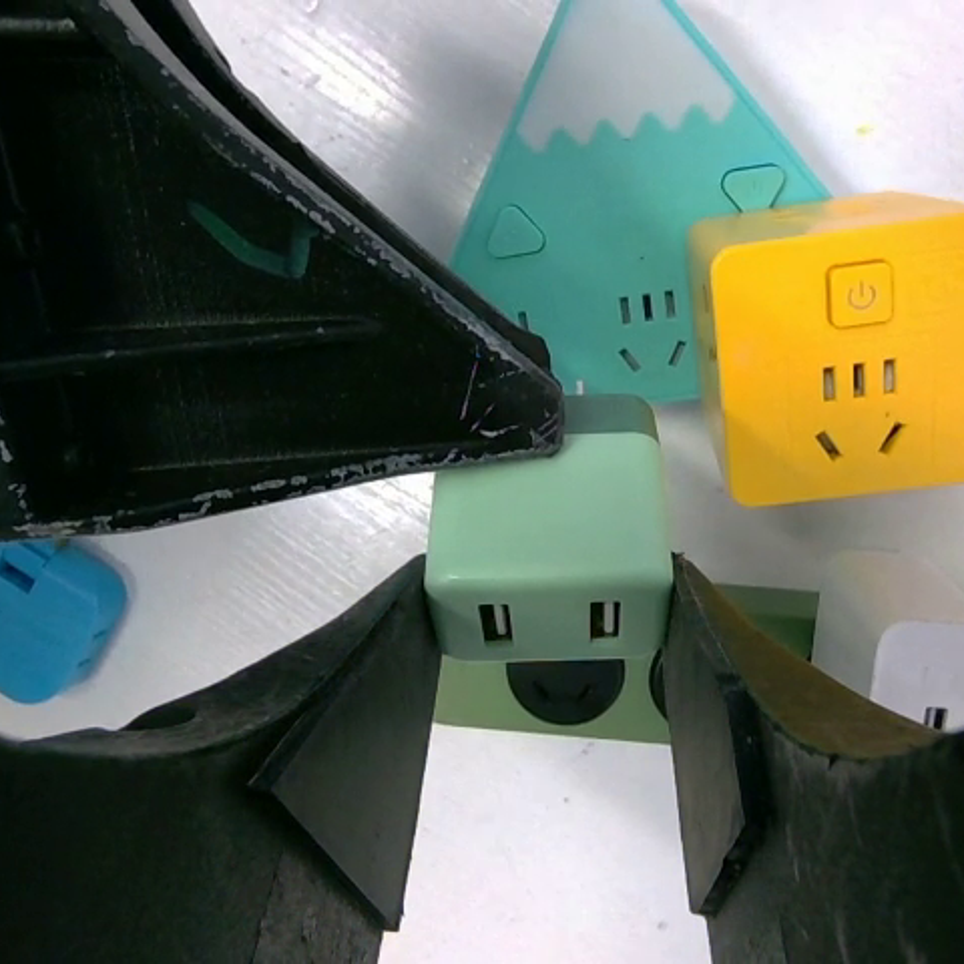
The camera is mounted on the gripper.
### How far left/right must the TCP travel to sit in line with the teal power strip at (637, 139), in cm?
That's 1.9 cm to the right.

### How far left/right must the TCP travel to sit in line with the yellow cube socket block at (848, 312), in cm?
That's 5.9 cm to the right.

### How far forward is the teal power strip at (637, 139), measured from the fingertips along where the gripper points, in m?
Estimated 0.120 m.

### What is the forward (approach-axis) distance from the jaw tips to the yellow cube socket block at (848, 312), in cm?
Close to 4.7 cm.

